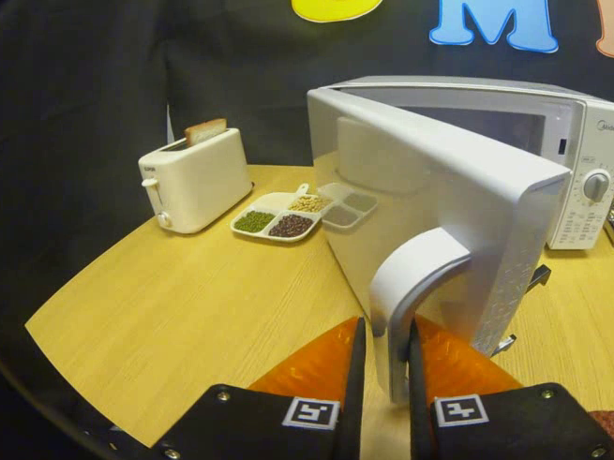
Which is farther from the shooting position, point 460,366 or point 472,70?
point 472,70

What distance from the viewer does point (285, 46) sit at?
0.691 m

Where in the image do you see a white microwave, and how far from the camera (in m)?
(584, 150), 0.226 m

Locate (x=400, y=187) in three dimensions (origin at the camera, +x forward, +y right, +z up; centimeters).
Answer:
(15.1, 4.8, 2.5)

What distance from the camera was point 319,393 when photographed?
0.089 meters

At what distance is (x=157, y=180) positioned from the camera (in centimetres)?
48.6

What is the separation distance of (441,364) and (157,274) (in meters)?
0.472

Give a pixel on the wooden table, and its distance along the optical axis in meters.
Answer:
[181, 308], 0.384 meters

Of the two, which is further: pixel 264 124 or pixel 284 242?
pixel 264 124

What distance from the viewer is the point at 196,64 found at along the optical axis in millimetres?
775

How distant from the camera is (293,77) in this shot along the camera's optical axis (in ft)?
2.402

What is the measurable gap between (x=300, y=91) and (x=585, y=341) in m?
0.846

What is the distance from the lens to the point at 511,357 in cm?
22.2

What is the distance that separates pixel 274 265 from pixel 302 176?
1.162 ft

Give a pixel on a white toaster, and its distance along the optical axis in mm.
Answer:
[196, 177], 516 mm

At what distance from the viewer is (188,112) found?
87.2 cm

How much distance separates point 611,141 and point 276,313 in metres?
0.459

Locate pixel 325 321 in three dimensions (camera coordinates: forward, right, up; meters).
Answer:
(0.325, 0.016, -0.116)

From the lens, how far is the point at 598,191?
0.240m

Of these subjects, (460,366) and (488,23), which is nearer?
(460,366)
